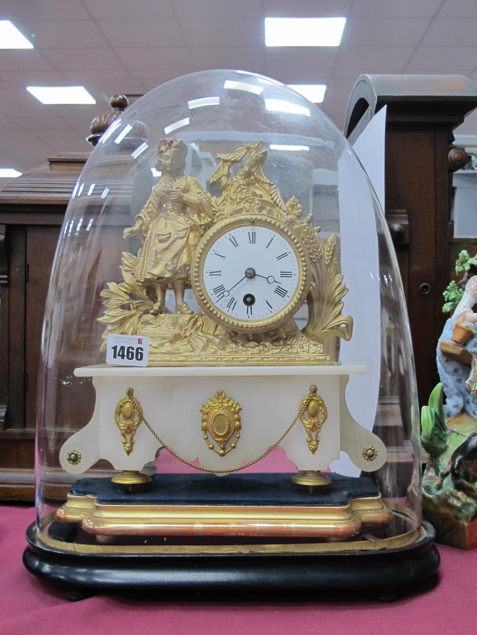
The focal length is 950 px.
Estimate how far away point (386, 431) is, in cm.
81.7
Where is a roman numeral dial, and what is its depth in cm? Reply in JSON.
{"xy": [251, 273], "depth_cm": 77.3}
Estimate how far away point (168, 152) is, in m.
0.810
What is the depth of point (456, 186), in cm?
104.5
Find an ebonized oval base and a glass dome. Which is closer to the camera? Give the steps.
Ebonized oval base: at (236, 569), depth ≈ 69.1 cm
Glass dome: at (219, 349), depth ≈ 77.1 cm
Depths: 69.1 < 77.1
Closer to the camera: ebonized oval base
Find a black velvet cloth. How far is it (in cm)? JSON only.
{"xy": [229, 490], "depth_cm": 75.8}
